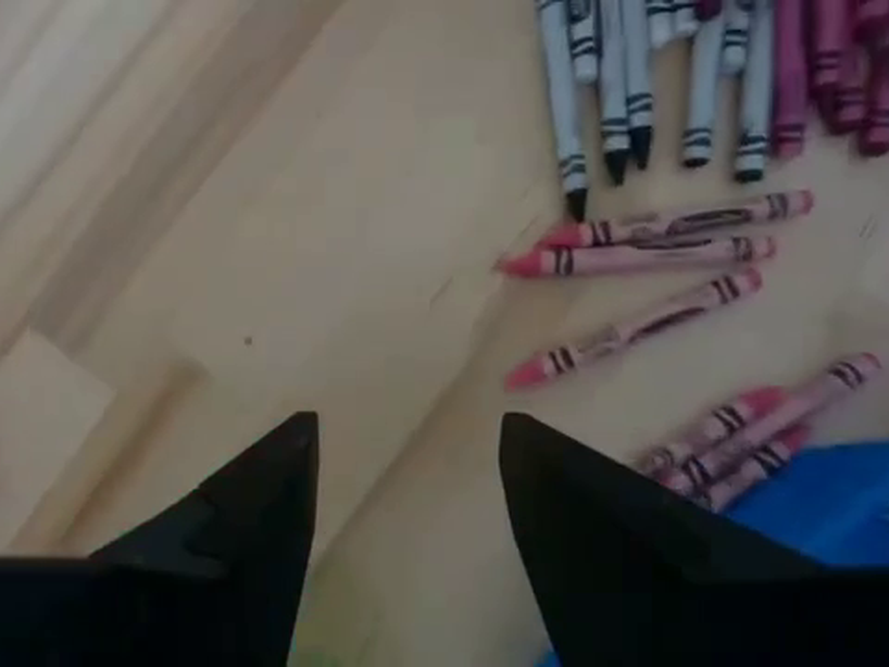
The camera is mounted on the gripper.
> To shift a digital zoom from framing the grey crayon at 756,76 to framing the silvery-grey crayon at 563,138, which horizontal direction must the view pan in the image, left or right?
Left
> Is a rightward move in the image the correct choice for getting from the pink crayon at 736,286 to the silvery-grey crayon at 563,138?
No
